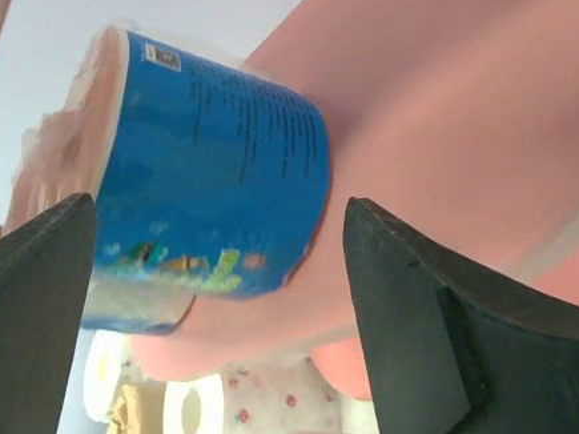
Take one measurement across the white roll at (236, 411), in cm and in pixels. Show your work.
Actual size ≈ 15.3 cm
Edge pixels: (162, 419), (338, 402)
Apparent size = √((338 − 162)² + (419 − 402)²) = 177 px
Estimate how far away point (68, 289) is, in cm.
12.3
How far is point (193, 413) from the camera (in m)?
0.475
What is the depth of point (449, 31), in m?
0.213
